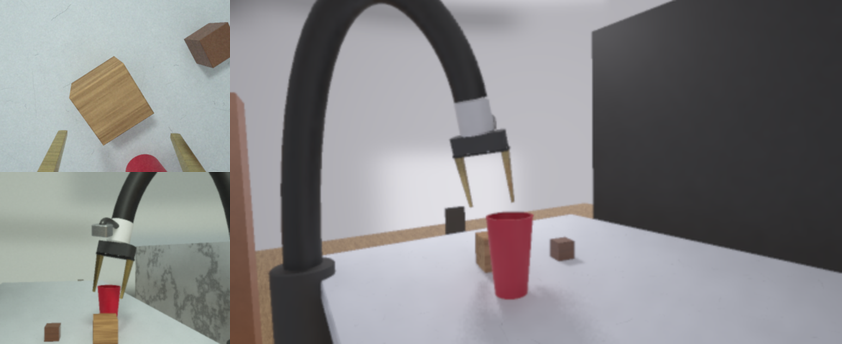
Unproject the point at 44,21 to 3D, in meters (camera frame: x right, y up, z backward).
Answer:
(-0.074, 0.067, -0.218)

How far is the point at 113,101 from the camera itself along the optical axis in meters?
0.19

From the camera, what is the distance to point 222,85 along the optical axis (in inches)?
10.64

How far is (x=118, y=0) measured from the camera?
225 millimetres

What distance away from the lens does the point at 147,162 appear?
258 mm

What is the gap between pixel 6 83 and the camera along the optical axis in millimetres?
228

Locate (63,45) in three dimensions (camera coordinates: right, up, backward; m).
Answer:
(-0.055, 0.043, -0.228)

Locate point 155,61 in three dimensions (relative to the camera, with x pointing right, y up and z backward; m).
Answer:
(0.046, 0.029, -0.249)

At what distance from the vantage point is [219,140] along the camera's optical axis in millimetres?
290

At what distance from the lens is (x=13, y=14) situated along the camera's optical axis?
0.695ft

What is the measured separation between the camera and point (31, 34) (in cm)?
21.9

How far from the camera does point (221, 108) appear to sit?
0.28 m

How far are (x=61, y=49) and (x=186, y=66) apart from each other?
146mm
